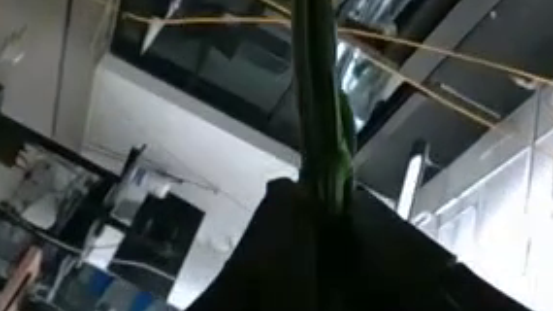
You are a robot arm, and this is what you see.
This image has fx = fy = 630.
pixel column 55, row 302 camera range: 318.7 cm
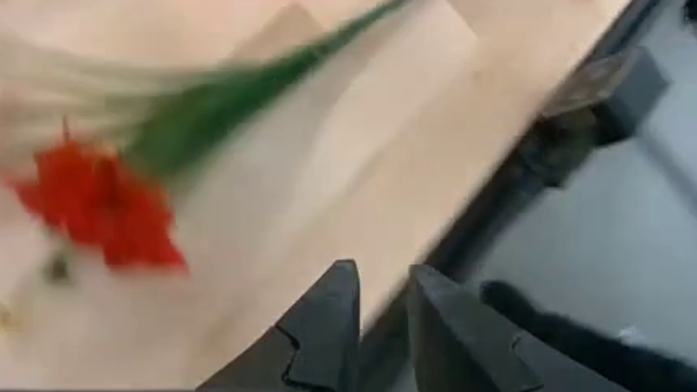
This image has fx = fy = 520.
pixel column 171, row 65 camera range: 23.5 cm
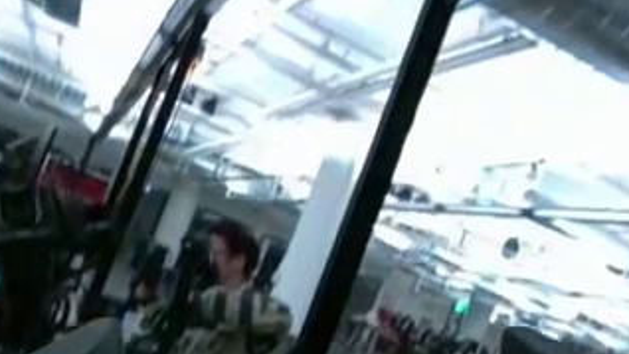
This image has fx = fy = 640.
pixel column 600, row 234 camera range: 492.7 cm
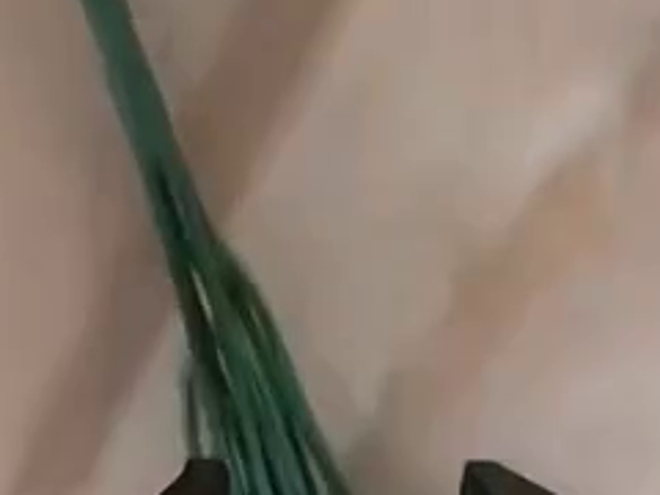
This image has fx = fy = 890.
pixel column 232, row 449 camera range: 13.6 cm
